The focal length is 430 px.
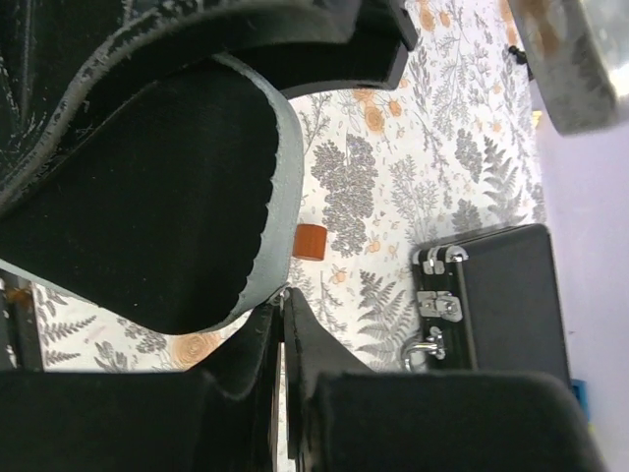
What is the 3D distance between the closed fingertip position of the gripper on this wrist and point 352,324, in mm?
305

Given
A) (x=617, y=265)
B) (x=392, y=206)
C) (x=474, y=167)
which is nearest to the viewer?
(x=392, y=206)

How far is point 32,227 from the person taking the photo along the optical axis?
11.5 cm

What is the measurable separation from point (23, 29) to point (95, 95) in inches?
1.05

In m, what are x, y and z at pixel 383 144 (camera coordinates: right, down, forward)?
(0.077, -0.103, 0.487)

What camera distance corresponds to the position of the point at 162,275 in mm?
110

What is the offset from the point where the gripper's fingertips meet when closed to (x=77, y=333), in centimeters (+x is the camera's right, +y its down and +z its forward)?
(-15.8, 5.0, 14.1)

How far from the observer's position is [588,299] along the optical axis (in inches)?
26.95

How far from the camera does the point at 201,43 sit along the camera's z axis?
77 mm

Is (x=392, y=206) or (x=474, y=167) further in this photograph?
(x=474, y=167)

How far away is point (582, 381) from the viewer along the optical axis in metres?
0.706

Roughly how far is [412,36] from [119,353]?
0.291 metres

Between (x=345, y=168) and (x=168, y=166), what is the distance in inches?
13.96

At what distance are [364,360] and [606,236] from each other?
1.475 feet

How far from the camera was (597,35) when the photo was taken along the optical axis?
0.230 ft

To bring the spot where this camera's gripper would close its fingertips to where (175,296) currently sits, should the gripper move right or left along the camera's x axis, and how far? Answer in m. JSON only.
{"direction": "left", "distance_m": 0.026}

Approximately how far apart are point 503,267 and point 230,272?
45.0cm

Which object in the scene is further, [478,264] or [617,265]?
[617,265]

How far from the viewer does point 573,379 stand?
70.6cm

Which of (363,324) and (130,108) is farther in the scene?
(363,324)

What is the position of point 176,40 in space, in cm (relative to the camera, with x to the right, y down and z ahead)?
(-2.5, -3.5, 7.5)

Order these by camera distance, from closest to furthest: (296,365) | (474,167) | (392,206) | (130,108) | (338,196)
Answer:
(296,365) < (130,108) < (338,196) < (392,206) < (474,167)

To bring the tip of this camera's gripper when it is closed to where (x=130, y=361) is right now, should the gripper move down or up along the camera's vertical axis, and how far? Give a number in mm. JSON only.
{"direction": "down", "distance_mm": 75}

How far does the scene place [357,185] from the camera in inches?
18.04

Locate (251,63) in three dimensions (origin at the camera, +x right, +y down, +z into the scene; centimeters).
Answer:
(-1.9, -5.2, 12.8)

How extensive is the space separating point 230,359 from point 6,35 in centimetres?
9.0

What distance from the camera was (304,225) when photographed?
389 millimetres
